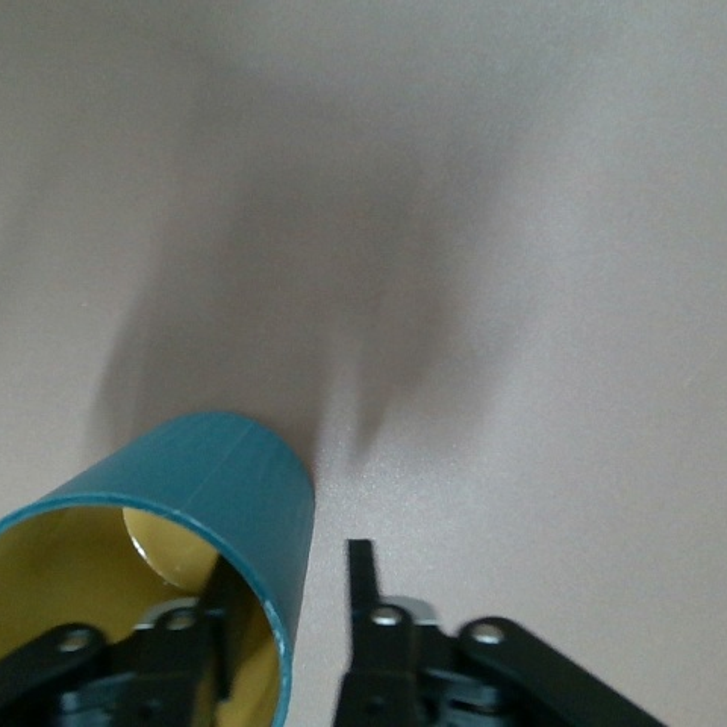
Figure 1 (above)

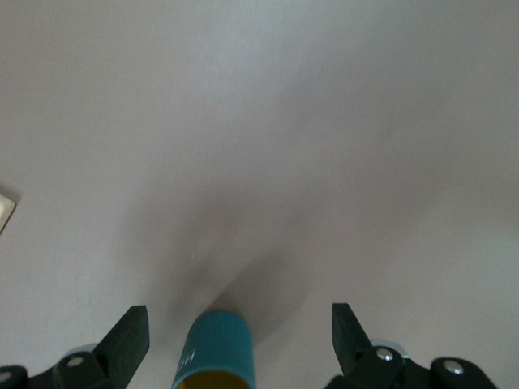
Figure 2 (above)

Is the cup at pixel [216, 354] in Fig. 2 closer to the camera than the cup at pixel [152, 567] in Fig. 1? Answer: nope
